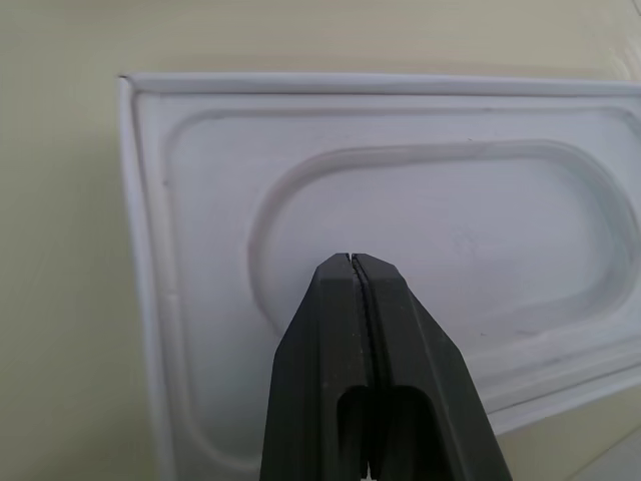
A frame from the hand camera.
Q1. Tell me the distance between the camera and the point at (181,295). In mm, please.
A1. 88

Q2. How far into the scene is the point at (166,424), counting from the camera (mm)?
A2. 80

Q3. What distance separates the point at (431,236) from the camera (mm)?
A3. 116

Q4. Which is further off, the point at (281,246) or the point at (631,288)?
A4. point at (631,288)

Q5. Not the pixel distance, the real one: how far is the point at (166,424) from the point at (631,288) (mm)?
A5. 142

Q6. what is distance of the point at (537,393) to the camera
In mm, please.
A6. 108

